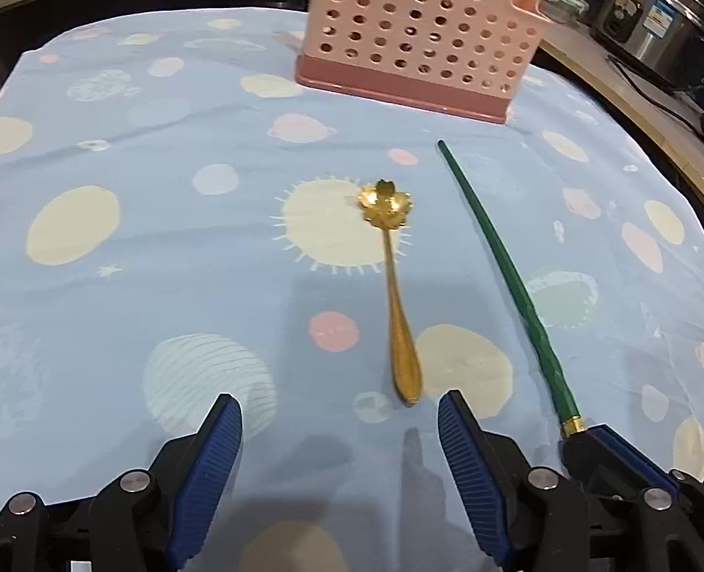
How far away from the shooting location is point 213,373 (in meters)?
0.147

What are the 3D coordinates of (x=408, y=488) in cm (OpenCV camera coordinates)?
(2.1, 7.3, 13.6)

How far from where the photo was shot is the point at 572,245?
24.4 centimetres

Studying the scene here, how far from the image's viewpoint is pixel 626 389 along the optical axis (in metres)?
0.184

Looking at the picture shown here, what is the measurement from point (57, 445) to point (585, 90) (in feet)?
2.210

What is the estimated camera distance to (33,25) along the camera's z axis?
35.8cm

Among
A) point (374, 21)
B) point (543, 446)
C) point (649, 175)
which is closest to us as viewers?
point (543, 446)

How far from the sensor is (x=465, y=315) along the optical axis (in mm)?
190

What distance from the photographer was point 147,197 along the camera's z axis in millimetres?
191

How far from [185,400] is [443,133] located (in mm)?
250

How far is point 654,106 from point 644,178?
0.903 feet

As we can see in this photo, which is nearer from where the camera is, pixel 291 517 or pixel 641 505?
pixel 641 505

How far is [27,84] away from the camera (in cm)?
23.1

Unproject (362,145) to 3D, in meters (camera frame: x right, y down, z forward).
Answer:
(0.007, -0.089, 0.253)

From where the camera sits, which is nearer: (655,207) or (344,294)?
(344,294)

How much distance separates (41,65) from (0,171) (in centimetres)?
16.1

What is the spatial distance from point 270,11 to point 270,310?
40.2cm

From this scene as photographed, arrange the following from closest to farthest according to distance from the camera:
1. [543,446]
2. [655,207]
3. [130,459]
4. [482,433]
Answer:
[482,433] < [130,459] < [543,446] < [655,207]

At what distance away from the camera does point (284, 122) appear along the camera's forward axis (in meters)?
0.252

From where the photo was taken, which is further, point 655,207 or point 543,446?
point 655,207

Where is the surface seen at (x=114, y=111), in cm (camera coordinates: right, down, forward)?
(-16.0, -11.9, 22.9)

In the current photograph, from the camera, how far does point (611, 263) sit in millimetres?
245

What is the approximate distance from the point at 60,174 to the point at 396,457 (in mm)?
225
